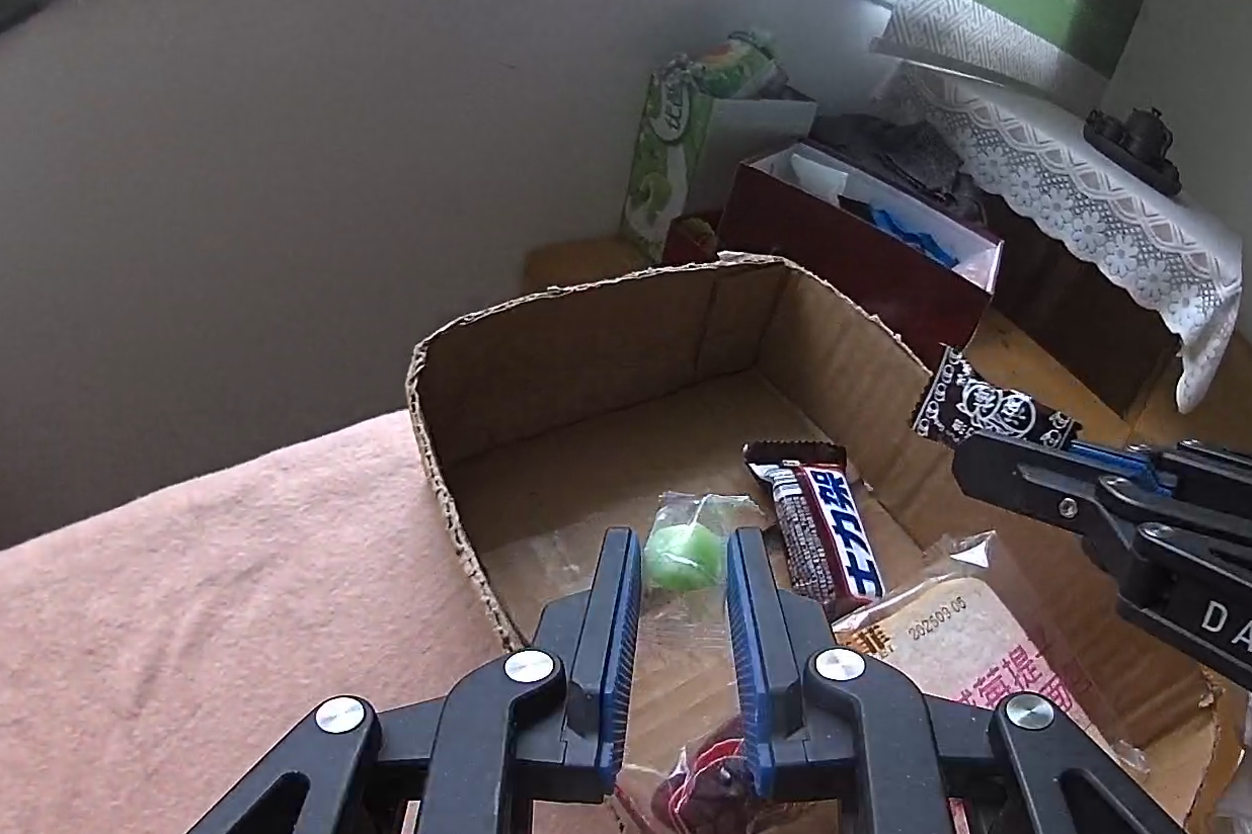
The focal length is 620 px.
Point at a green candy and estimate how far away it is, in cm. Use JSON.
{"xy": [681, 556], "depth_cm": 11.7}
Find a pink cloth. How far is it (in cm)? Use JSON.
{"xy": [197, 639], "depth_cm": 14.5}
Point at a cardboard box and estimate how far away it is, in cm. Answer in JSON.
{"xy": [562, 405], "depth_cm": 23.7}
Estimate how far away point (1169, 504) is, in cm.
9.9
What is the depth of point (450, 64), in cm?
53.7
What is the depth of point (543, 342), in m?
0.213
